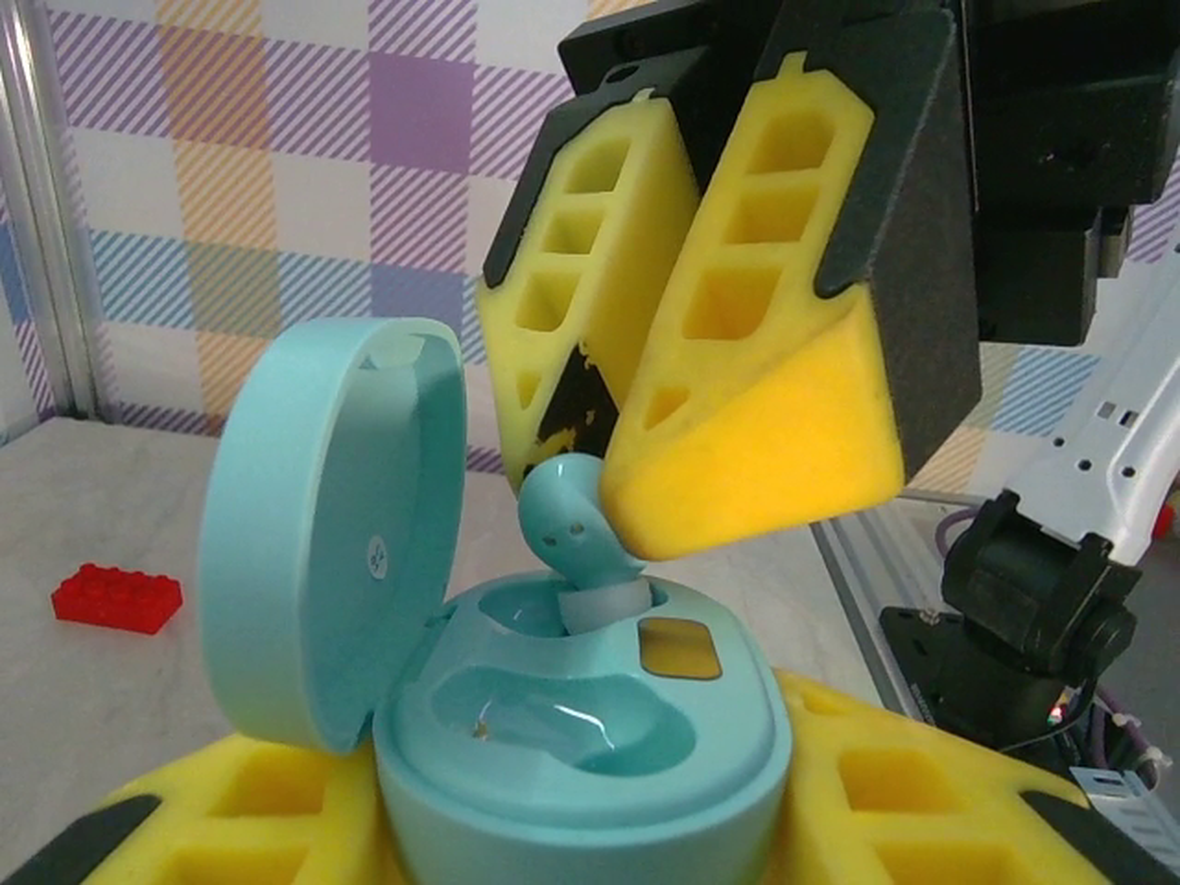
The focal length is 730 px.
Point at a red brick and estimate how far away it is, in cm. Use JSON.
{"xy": [115, 598], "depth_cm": 44.0}
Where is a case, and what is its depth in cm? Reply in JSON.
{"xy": [590, 736], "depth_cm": 6.9}
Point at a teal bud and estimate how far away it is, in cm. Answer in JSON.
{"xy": [563, 519], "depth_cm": 8.7}
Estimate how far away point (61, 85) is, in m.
0.62
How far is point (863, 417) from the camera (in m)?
0.08
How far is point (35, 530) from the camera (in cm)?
52.1
